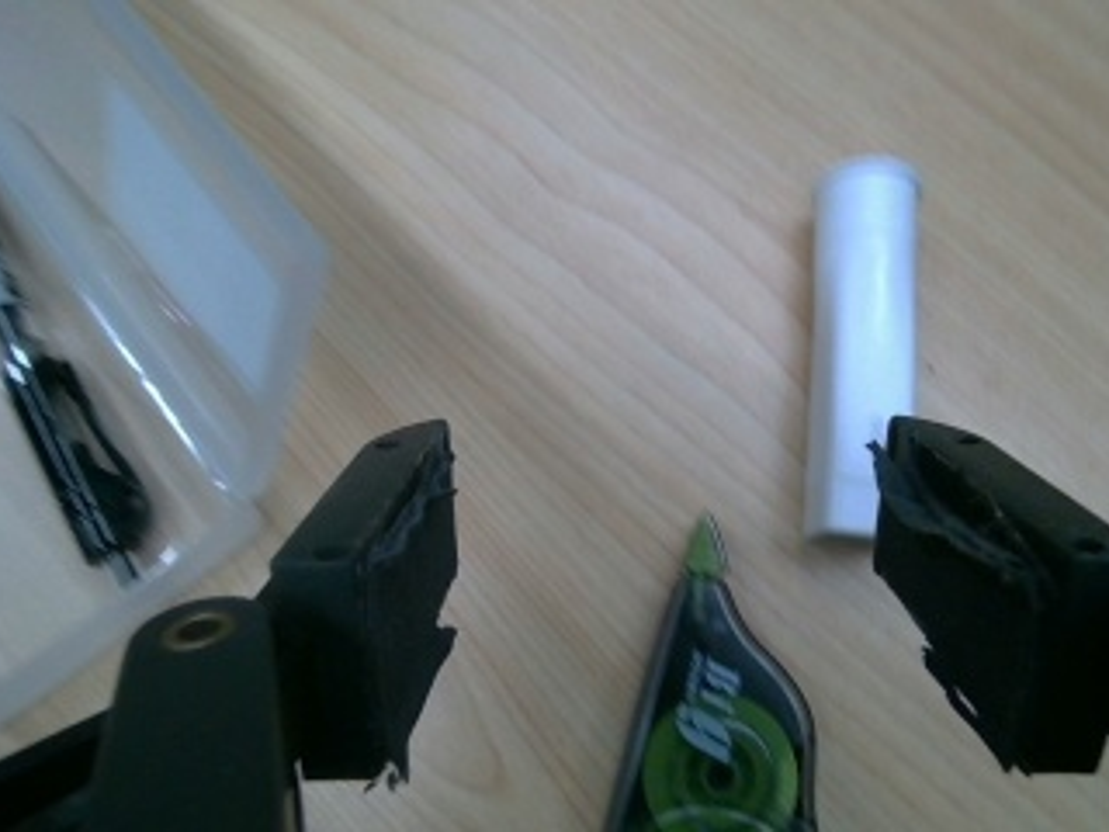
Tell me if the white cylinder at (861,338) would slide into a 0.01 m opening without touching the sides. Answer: No
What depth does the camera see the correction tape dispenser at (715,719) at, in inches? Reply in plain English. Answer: The distance from the camera to the correction tape dispenser at (715,719) is 5.9 in.
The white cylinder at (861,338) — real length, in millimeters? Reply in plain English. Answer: The estimated length of the white cylinder at (861,338) is 89 mm.
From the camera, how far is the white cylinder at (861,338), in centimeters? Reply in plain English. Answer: In camera coordinates, the white cylinder at (861,338) has a depth of 16.8 cm.
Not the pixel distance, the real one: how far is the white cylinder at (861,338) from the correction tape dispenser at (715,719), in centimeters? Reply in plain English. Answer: The white cylinder at (861,338) and the correction tape dispenser at (715,719) are 8.8 cm apart.
